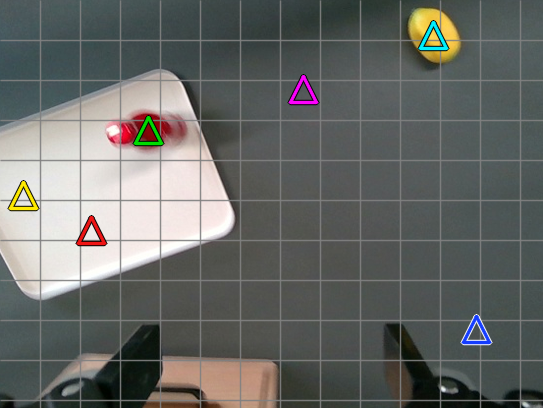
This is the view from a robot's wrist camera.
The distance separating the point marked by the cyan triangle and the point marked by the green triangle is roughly forty centimetres.
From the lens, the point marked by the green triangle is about forty-six centimetres away.
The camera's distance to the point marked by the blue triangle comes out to sixty-four centimetres.
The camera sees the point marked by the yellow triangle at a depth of sixty-one centimetres.
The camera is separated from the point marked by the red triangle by sixty-two centimetres.
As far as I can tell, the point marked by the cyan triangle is fifty-one centimetres from the camera.
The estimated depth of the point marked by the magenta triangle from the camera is fifty-seven centimetres.
